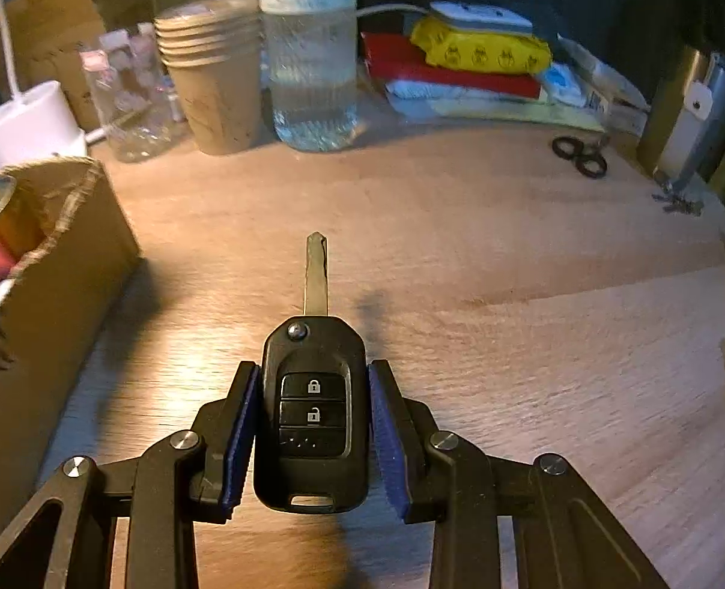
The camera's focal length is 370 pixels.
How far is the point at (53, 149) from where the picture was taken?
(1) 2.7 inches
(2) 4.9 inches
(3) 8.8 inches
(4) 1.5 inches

3

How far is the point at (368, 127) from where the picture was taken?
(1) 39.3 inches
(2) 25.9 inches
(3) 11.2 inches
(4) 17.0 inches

3

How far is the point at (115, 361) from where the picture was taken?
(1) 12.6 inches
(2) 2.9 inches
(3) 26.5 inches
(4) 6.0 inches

4

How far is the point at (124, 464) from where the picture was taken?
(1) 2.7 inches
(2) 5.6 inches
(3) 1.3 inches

1

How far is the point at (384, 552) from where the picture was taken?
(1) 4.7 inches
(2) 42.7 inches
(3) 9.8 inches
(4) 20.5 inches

1

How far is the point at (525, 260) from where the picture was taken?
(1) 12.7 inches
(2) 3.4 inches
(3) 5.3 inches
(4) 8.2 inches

4

